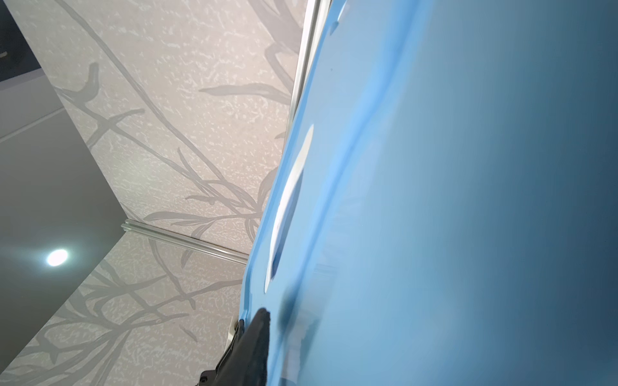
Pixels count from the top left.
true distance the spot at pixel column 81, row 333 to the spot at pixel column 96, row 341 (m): 0.048
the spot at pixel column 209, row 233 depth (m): 0.777
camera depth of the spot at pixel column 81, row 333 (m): 0.612
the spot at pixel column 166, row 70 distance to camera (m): 0.422
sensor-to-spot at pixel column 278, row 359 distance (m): 0.112
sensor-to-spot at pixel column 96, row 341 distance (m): 0.608
